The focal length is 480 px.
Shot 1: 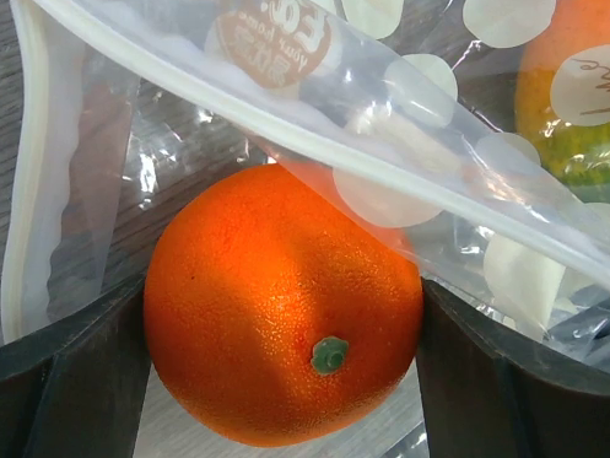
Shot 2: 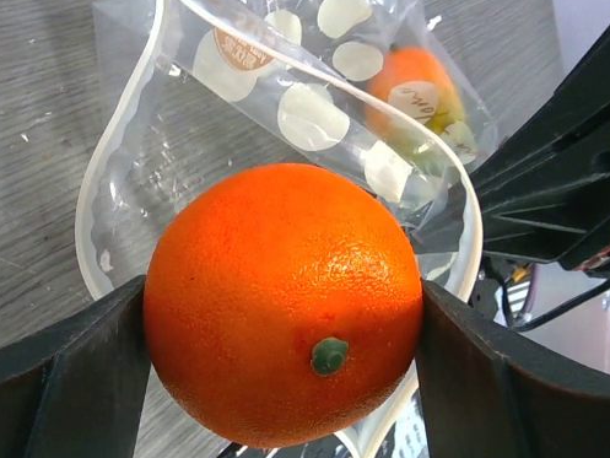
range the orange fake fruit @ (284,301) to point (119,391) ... 45 mm.
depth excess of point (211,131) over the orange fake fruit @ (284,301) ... 129 mm.
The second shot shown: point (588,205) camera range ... 212 mm.
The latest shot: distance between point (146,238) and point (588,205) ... 194 mm.
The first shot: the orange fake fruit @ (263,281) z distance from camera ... 107 mm.
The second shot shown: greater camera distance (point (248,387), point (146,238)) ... Point (146,238).
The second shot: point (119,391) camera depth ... 111 mm.
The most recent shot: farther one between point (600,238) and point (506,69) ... Point (506,69).
